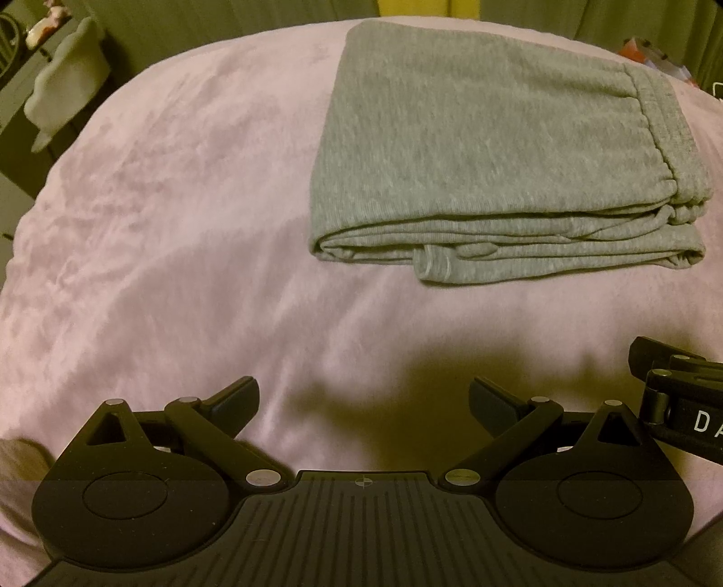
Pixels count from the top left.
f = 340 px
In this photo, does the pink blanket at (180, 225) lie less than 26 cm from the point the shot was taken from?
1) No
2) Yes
1

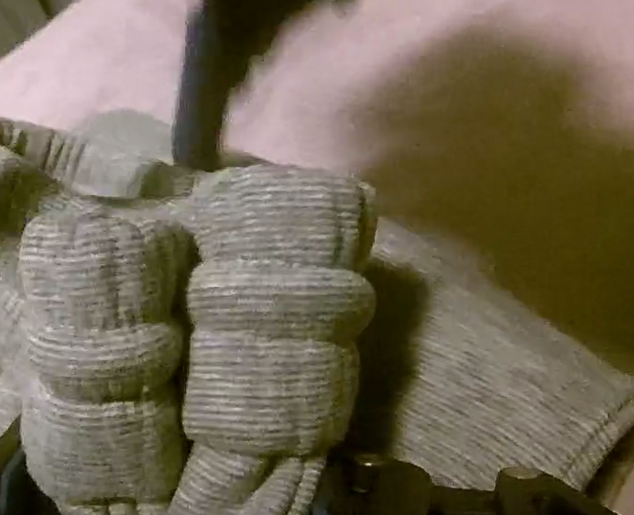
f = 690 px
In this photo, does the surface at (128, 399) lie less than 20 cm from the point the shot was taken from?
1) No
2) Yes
2

